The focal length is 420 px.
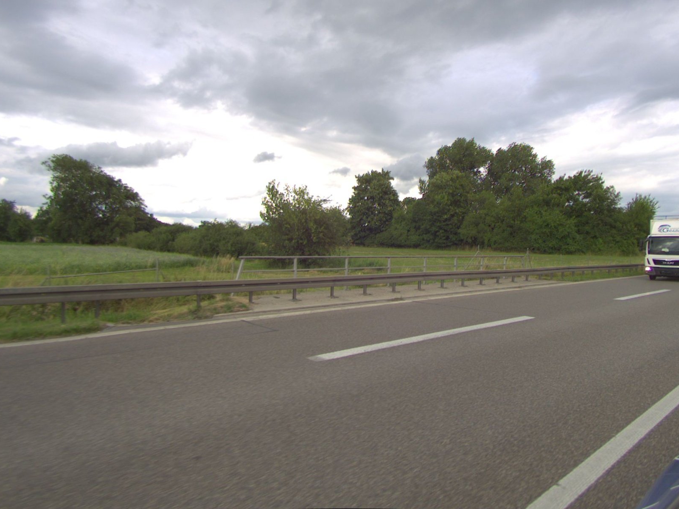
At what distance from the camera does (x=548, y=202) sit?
250ft

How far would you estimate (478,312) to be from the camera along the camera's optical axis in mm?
10040

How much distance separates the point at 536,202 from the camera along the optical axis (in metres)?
74.9

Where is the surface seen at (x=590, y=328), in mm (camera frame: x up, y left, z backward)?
(-1373, -4848, -8053)

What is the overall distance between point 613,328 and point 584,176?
258ft

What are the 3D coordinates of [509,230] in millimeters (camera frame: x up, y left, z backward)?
(4169, -31316, -76711)

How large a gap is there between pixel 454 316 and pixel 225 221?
5414 cm

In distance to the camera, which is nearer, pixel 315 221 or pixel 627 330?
pixel 627 330

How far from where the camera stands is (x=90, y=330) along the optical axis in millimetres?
7754

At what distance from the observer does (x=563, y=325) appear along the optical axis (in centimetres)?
831

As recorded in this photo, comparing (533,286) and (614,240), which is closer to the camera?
(533,286)

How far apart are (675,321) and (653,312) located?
1504 mm

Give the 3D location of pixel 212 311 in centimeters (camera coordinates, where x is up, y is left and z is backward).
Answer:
(-125, 287, -959)

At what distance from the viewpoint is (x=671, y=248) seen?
882 inches

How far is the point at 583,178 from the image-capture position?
75.0 m

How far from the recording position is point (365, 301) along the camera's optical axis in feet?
39.7

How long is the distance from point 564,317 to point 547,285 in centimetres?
949

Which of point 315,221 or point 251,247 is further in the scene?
point 251,247

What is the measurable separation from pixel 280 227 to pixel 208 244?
1975cm

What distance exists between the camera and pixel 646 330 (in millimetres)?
7817

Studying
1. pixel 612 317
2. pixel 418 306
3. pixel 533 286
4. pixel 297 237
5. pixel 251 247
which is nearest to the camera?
pixel 612 317

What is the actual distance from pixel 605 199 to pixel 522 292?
67.2 metres

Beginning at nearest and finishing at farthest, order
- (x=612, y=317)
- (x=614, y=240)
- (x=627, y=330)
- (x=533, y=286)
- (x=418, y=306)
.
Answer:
(x=627, y=330) → (x=612, y=317) → (x=418, y=306) → (x=533, y=286) → (x=614, y=240)
